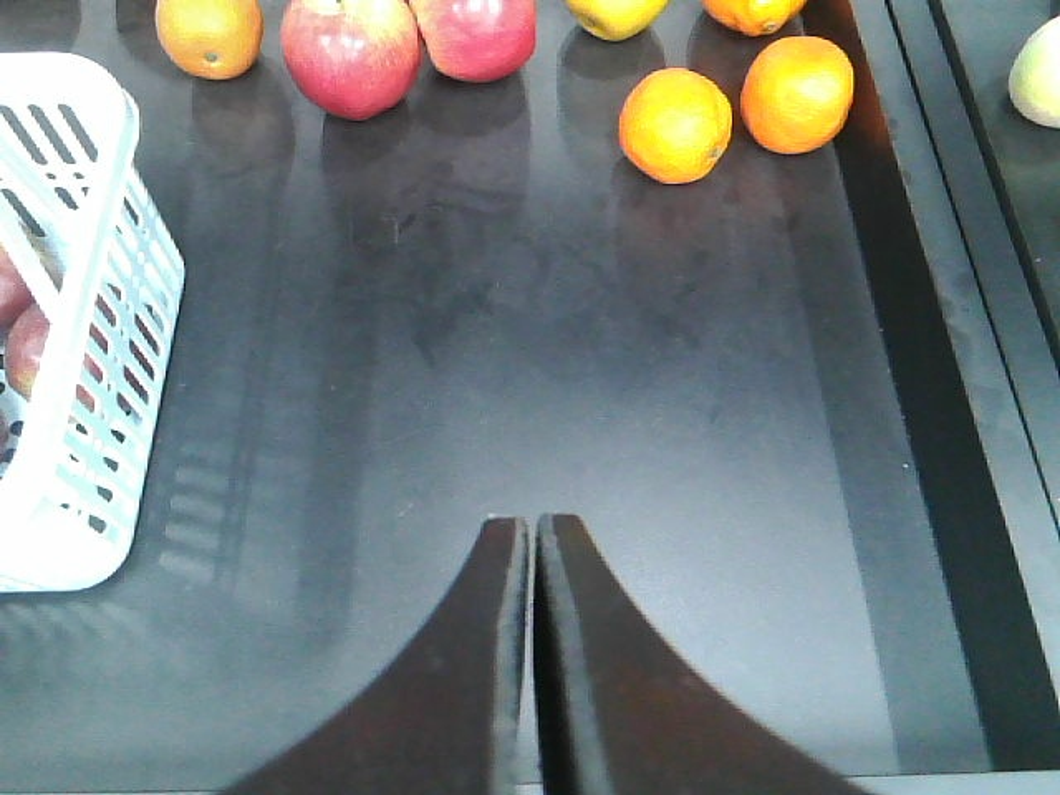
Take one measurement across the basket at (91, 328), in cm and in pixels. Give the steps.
Physical size ≈ 27.6 cm
Endpoints: (91, 62), (91, 583)
Apparent size = 583 - 62 = 521 px
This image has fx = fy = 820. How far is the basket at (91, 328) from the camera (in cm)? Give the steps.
Depth = focal length × physical size / apparent size = 820 × 27.6 / 521 = 43.4 cm
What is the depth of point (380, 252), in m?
0.56
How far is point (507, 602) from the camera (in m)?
0.09
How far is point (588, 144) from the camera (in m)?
0.61
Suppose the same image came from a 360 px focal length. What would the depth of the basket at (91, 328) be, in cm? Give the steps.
Depth = focal length × physical size / apparent size = 360 × 27.6 / 521 = 19.1 cm
